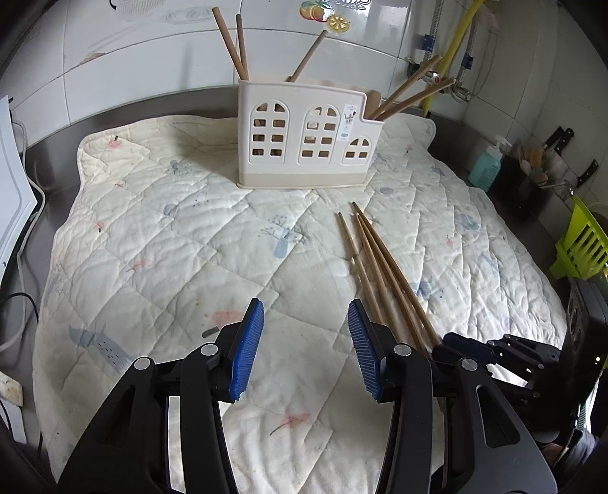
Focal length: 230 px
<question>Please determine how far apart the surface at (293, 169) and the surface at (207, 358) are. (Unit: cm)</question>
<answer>26.1 cm</answer>
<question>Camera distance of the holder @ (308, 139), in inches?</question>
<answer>10.4 in</answer>
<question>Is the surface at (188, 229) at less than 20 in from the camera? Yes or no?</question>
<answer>yes</answer>
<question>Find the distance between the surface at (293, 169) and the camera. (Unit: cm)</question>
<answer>29.2 cm</answer>
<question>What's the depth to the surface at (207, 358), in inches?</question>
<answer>2.8 in</answer>
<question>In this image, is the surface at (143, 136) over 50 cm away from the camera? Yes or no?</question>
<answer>no</answer>
